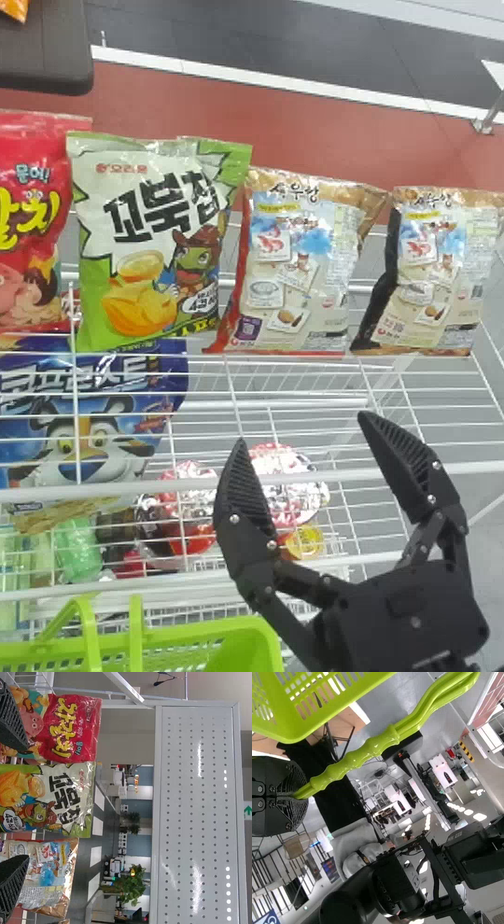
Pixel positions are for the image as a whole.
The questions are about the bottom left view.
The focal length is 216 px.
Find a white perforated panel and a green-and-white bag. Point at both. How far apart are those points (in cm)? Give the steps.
White perforated panel: at (198, 819), depth ≈ 45.5 cm
Green-and-white bag: at (40, 800), depth ≈ 42.8 cm
Gap in the image plane ≈ 32.8 cm
Depth gap = 45.5 - 42.8 = 2.7 cm
Straight-line distance = √(gap in the image plane² + depth gap²) = √(32.8² + 2.7²) = 32.9 cm
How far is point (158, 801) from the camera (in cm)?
46.9
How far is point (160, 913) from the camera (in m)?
0.433
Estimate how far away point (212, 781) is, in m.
0.463
